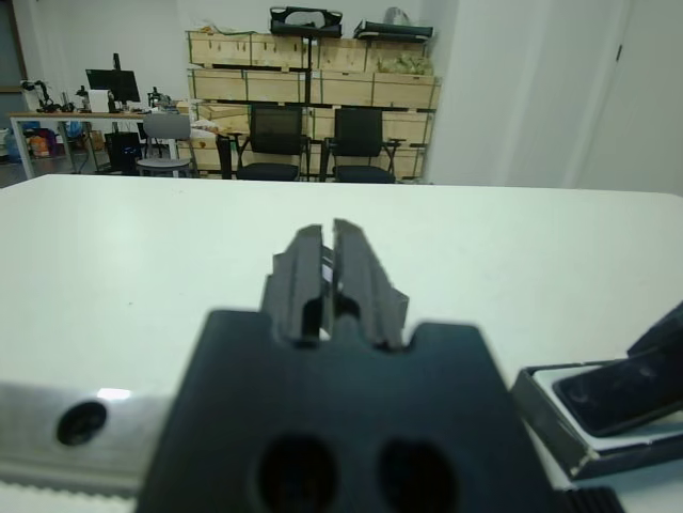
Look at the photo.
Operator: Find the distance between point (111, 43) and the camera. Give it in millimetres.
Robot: 3629mm.
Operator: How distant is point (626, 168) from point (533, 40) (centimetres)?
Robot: 108.0cm.
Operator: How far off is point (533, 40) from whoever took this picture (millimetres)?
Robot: 2036mm.
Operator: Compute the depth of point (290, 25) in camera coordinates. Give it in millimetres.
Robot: 3053mm.
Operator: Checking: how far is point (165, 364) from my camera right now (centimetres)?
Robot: 21.8cm.
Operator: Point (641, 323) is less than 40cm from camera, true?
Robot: Yes.
